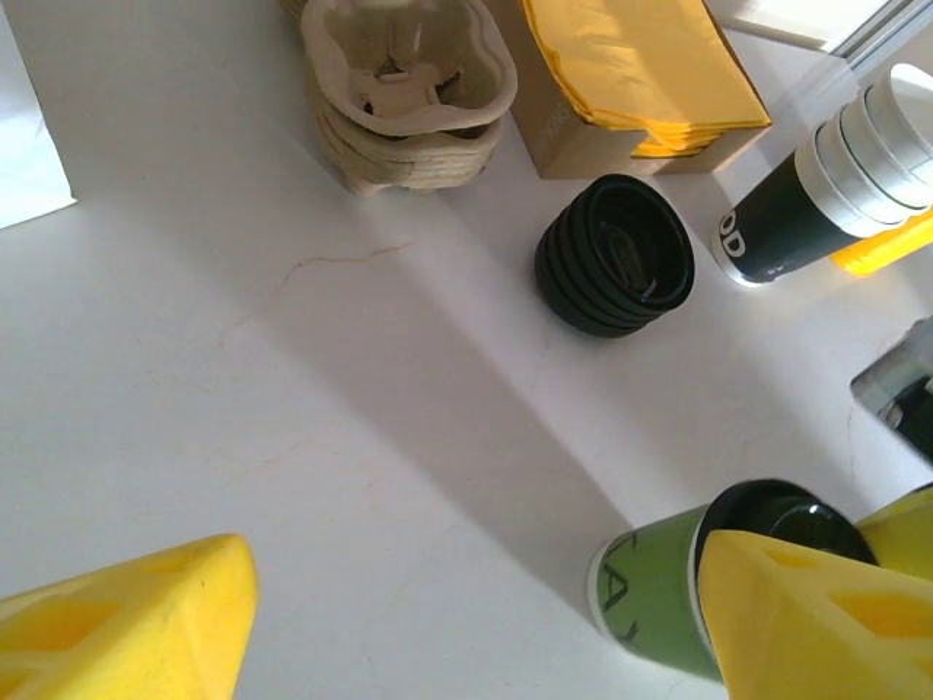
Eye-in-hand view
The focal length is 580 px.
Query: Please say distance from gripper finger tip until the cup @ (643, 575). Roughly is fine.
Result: Around 19cm, I'd say.
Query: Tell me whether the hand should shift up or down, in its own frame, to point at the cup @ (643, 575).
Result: Move down.
